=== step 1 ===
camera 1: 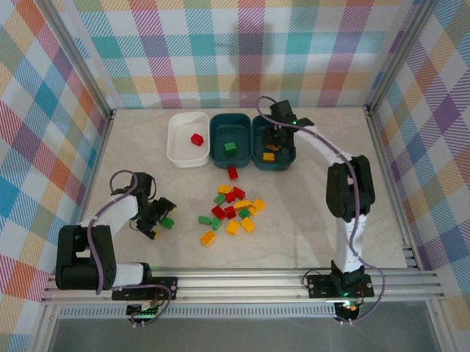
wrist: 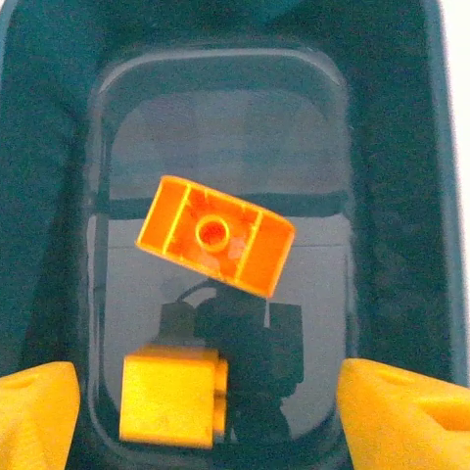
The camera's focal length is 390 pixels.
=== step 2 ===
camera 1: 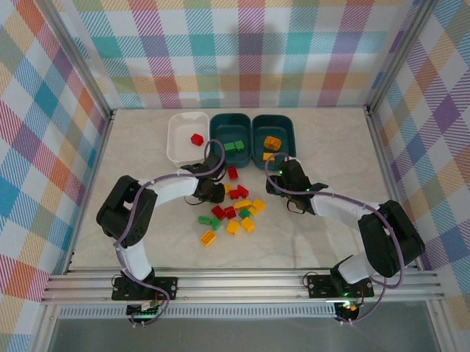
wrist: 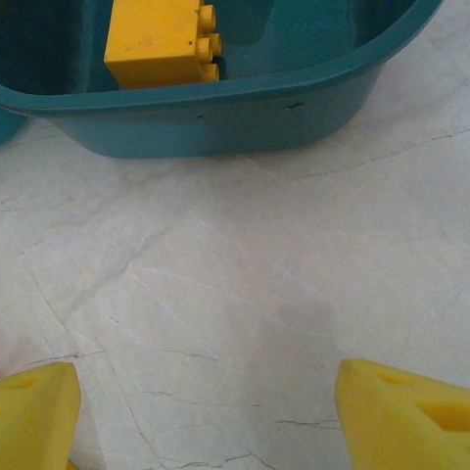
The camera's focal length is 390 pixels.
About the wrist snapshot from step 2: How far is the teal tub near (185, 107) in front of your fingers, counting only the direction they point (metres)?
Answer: 0.047
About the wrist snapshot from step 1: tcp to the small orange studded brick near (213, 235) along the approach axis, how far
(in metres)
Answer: 0.071
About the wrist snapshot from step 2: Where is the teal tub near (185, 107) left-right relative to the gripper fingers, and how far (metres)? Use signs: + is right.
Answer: -0.006
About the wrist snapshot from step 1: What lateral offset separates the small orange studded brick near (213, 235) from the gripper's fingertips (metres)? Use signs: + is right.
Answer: 0.004
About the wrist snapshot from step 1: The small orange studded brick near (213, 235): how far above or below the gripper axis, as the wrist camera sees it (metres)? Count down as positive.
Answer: -0.005
